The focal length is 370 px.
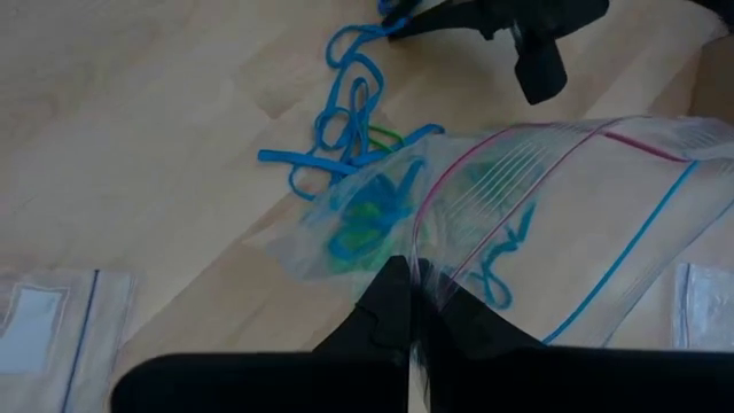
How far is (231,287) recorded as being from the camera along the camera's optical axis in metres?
0.253

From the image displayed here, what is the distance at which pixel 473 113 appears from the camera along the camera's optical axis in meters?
0.306

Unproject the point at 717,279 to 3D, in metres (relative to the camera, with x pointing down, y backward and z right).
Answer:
(0.072, -0.375, 0.352)

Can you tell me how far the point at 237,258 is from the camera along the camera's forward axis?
10.01 inches

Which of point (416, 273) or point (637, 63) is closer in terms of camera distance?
point (416, 273)

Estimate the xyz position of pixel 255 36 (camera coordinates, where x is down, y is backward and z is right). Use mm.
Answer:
(-121, -261, -81)

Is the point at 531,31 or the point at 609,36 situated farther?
the point at 609,36

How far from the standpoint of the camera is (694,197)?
14.34 inches

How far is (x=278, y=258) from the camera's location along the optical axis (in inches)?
10.30

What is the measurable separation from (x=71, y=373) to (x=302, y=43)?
0.852 feet

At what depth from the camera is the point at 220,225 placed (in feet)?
0.826

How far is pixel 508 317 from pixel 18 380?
0.330 meters

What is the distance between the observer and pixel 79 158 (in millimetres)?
230

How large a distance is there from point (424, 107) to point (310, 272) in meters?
0.155

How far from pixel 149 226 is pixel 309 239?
104 mm

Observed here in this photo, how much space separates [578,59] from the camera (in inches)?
13.25

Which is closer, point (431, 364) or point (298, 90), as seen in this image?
point (431, 364)

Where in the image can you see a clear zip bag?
(551,196)
